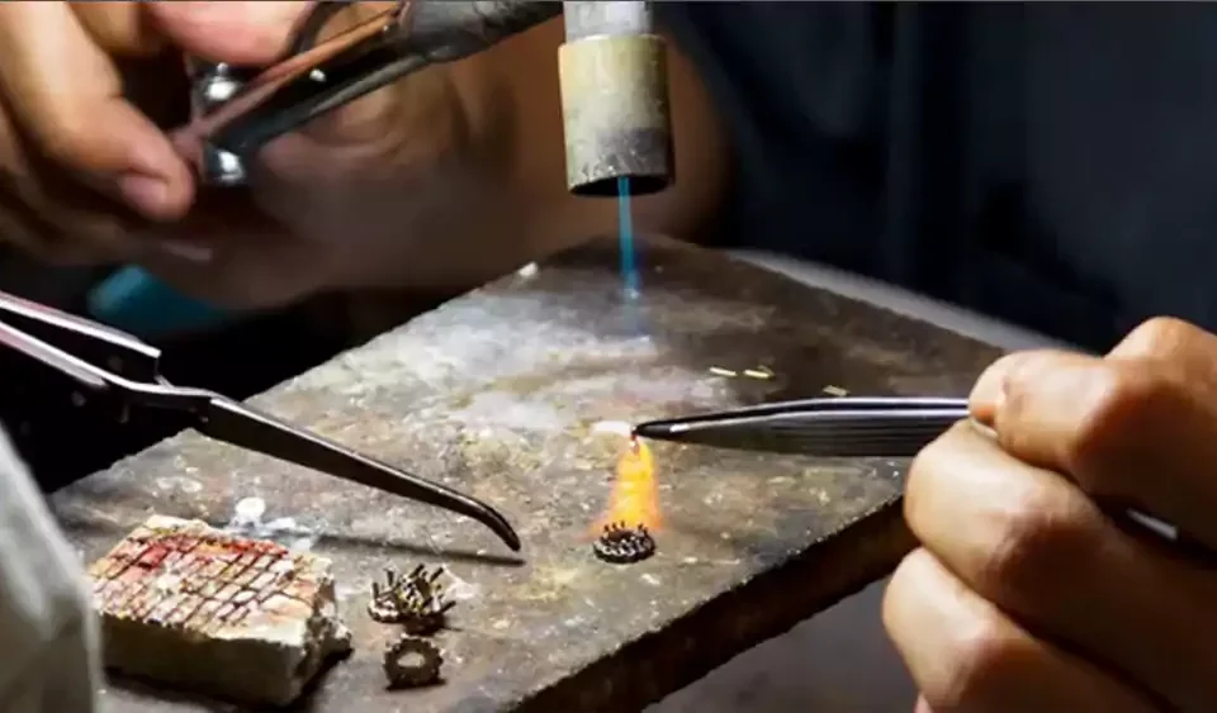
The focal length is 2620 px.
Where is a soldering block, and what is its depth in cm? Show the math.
Pixel: (216, 612)
Edge pixels: (94, 584), (350, 642)
Apparent size = √((350 − 94)² + (642 − 584)²) = 262 px
Actual size ≈ 4.6 cm
Distance from the camera = focal length × actual size ÷ apparent size = 2620 × 4.6 ÷ 262 = 46.0 cm
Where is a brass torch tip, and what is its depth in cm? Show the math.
Pixel: (616, 114)
Edge pixels: (611, 36), (620, 191)
Apparent size = √((620 − 611)² + (191 − 36)²) = 155 px
Actual size ≈ 3.1 cm
Distance from the camera = focal length × actual size ÷ apparent size = 2620 × 3.1 ÷ 155 = 52.4 cm
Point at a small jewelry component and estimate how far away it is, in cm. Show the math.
Pixel: (411, 600)
Edge pixels: (372, 597), (454, 604)
Apparent size = √((454 − 372)² + (604 − 597)²) = 82 px
Actual size ≈ 1.5 cm
Distance from the camera = focal length × actual size ÷ apparent size = 2620 × 1.5 ÷ 82 = 47.9 cm
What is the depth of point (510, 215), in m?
0.699
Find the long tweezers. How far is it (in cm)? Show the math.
Pixel: (819, 427)
Edge pixels: (634, 432), (966, 417)
Apparent size = √((966 − 634)² + (432 − 417)²) = 332 px
Actual size ≈ 6.4 cm
Distance from the camera = focal length × actual size ÷ apparent size = 2620 × 6.4 ÷ 332 = 50.5 cm
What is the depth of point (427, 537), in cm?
49.9
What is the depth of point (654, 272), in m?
0.612
